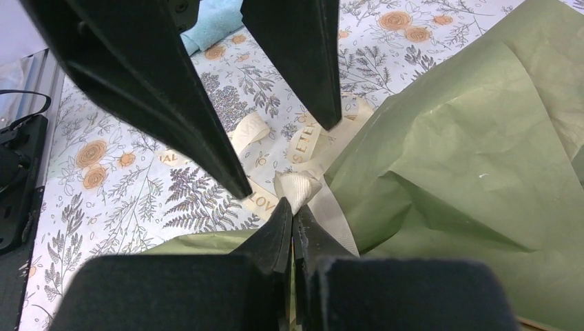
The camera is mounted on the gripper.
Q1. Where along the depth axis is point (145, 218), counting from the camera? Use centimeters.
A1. Depth: 28.4cm.

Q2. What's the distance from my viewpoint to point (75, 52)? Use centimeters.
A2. I'd estimate 10.1cm.

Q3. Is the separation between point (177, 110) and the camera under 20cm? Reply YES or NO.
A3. YES

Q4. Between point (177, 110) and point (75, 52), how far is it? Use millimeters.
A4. It's about 44mm.

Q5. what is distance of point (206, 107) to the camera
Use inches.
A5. Estimated at 4.0in.

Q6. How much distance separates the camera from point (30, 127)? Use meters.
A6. Roughly 0.385m.

